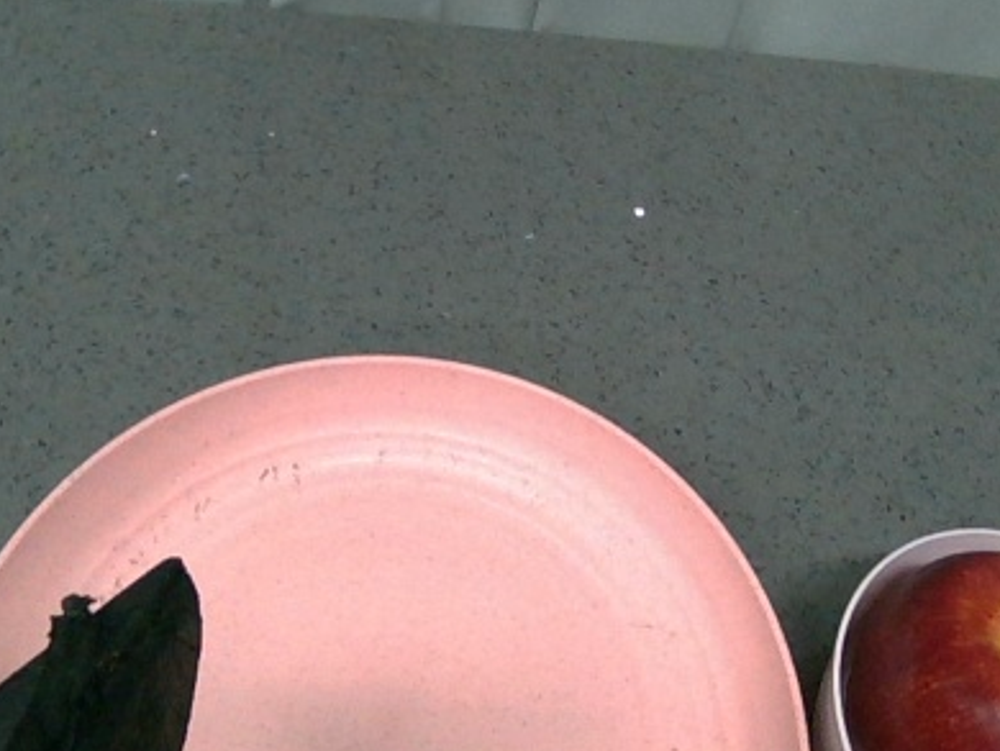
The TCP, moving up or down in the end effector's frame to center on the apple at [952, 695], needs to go 12.0 centimetres down.
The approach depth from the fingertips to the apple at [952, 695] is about 10.3 centimetres.
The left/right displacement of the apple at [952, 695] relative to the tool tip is 9.6 centimetres to the right.
